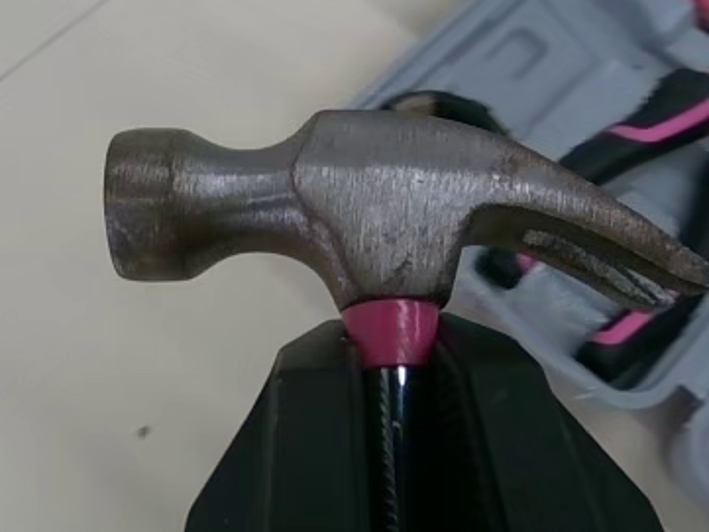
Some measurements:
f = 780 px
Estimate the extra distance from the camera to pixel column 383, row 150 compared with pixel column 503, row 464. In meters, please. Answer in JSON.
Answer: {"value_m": 0.03}
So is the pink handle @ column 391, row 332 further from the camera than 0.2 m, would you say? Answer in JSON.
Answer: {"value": false}
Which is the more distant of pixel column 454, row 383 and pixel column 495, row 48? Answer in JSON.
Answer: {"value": "pixel column 495, row 48"}
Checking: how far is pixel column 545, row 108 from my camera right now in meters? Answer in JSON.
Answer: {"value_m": 0.24}
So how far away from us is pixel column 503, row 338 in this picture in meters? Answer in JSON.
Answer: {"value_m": 0.09}
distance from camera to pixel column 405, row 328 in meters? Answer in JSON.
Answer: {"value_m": 0.09}
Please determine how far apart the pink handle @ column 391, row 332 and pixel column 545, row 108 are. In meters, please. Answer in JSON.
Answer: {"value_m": 0.17}
